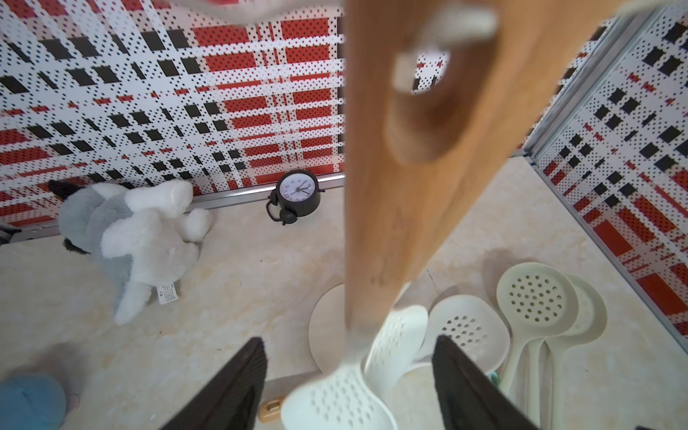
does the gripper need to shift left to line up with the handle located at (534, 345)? no
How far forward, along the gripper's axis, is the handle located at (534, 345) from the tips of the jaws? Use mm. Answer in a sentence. I'd say 177 millimeters.
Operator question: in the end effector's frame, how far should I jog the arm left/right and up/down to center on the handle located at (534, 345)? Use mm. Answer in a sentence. The gripper should go 281 millimeters right and 244 millimeters down.
